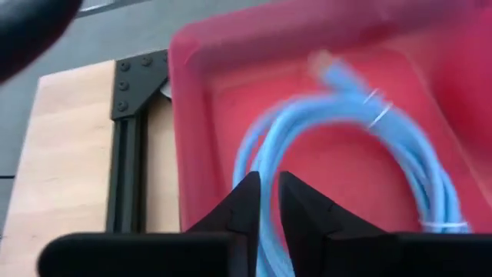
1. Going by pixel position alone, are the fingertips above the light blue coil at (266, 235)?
Yes.
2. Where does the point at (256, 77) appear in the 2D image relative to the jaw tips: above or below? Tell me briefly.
The point at (256, 77) appears above the jaw tips in the 2D image.
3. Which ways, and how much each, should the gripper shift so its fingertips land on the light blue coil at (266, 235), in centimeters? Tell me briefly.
You'd move 0.1 centimetres left, 3.4 centimetres down and 0.7 centimetres forward.
